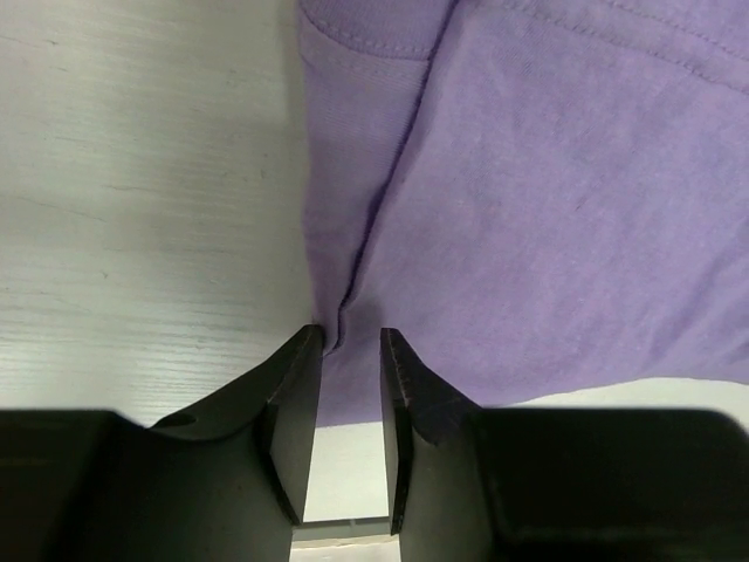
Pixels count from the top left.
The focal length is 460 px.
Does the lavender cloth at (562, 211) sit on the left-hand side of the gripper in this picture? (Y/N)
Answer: N
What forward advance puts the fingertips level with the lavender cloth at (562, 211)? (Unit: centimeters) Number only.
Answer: 2.2
